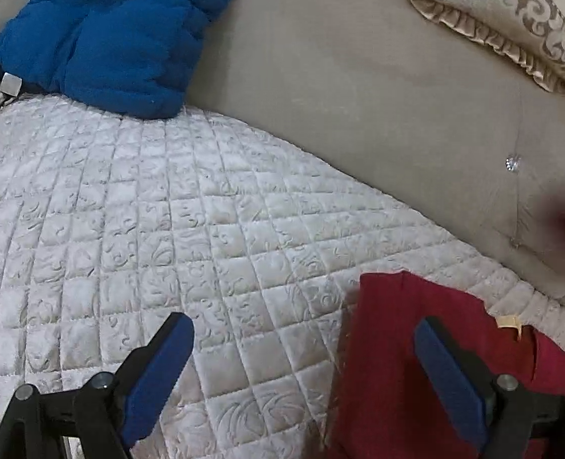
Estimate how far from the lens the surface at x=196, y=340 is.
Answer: ~0.195 m
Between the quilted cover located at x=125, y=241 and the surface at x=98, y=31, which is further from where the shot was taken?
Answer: the surface at x=98, y=31
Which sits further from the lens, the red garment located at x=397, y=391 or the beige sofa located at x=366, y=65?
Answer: the beige sofa
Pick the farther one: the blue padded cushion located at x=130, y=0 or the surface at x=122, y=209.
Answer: the blue padded cushion located at x=130, y=0
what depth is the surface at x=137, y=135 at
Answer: ~0.334 m
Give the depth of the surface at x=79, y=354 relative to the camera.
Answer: ~0.159 m
